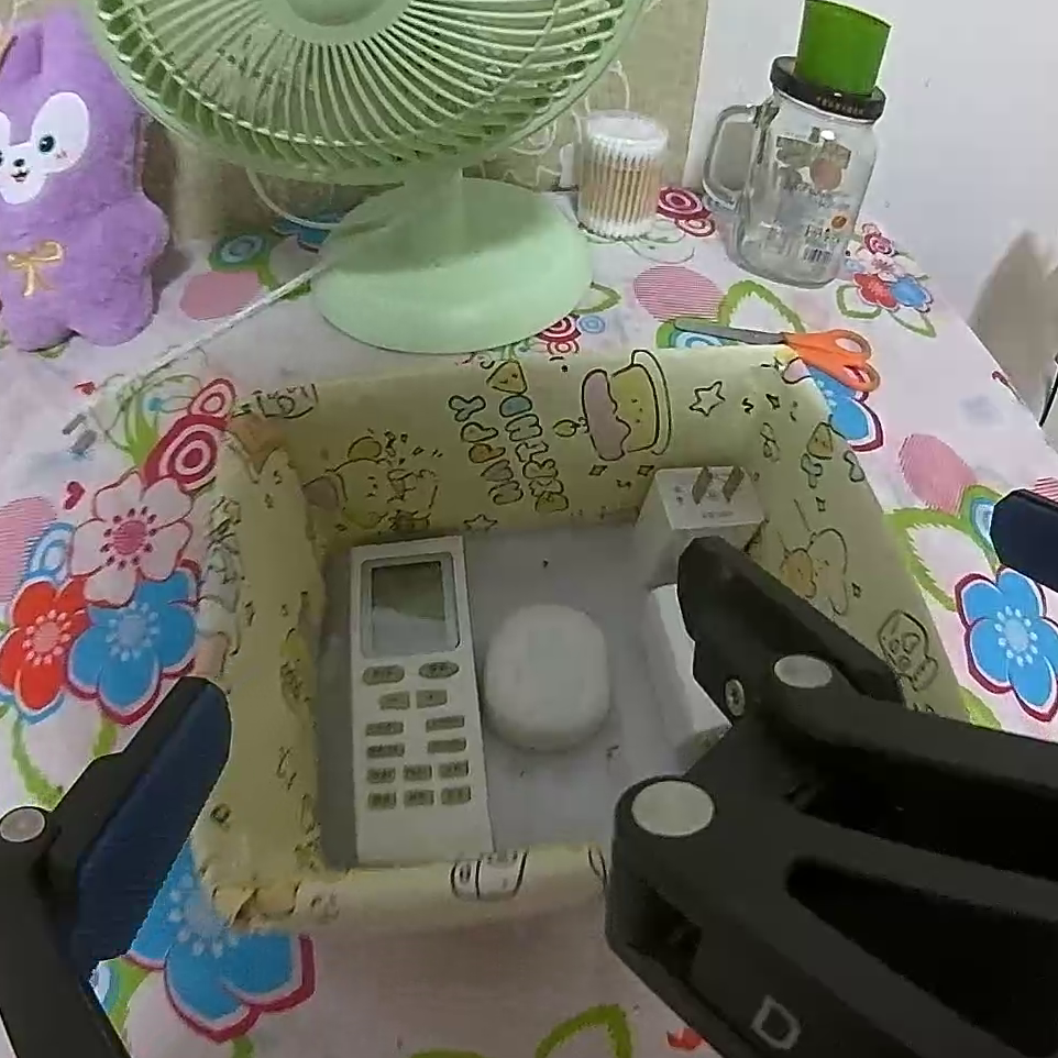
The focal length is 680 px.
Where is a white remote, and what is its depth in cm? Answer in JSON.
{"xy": [417, 701], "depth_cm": 22.0}
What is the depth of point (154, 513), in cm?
30.3
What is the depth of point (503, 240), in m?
0.388
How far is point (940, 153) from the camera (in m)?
0.475
